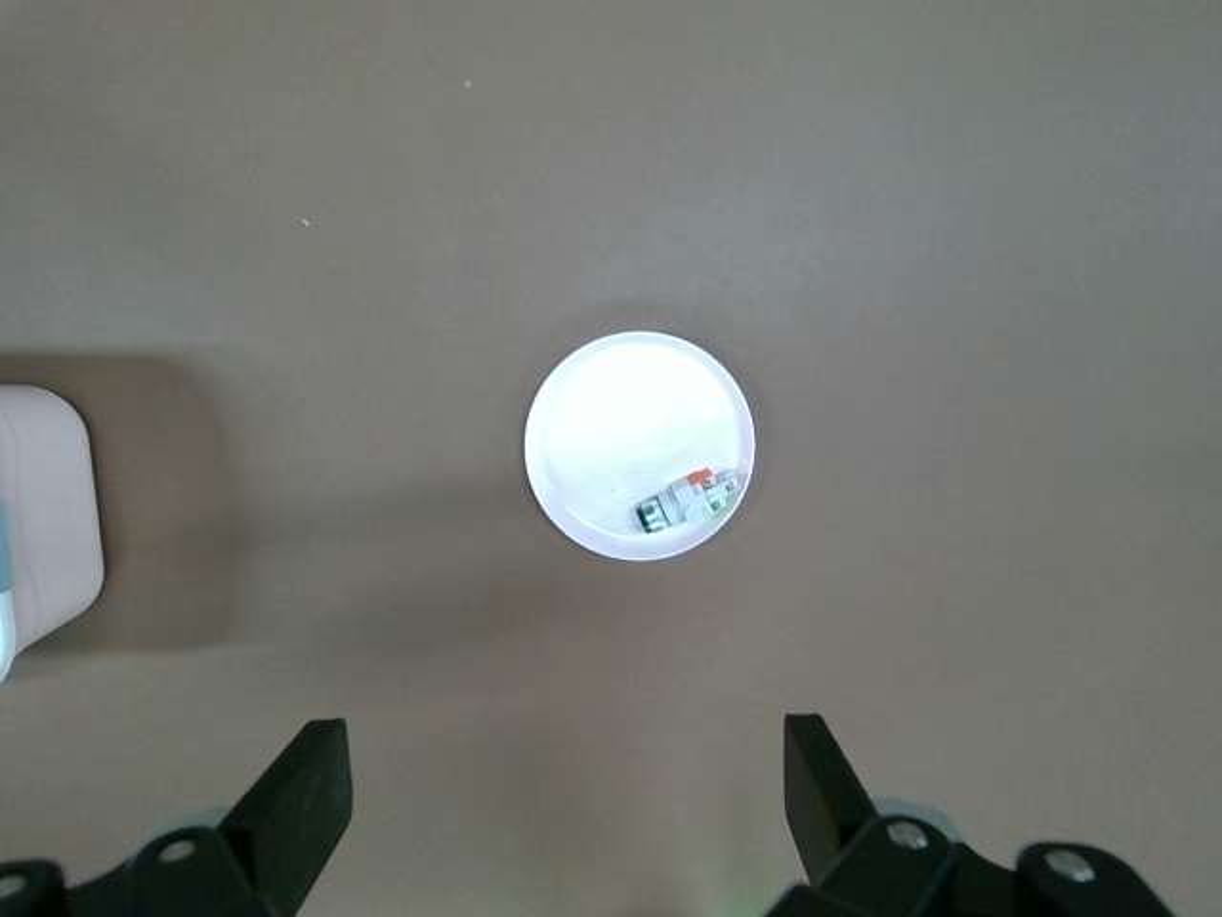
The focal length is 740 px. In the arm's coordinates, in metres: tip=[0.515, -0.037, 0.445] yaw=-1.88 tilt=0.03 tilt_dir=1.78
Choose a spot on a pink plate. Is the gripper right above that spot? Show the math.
Pink plate: at (611, 430)
Spot straight below the gripper: (612, 462)
Gap right in the picture: about 0.000 m
Gap up in the picture: about 0.025 m
Picture right, in the arm's axes = (cos(yaw), sin(yaw)) = (cos(-1.88), sin(-1.88)) = (-0.304, -0.953)
Picture up, in the arm's axes = (-sin(yaw), cos(yaw)) = (0.953, -0.304)
Move = gap right * picture right + gap up * picture up = 0.000 * (-0.304, -0.953) + 0.025 * (0.953, -0.304) = (0.024, -0.008) m
Goal = tip + move = (0.515, -0.037) + (0.024, -0.008) = (0.539, -0.045) m
Distance to move = sqrt(0.024^2 + (-0.008)^2) = 0.025 m
Lined up (within 0.02 m)? 0.025 >= 0.02, so no
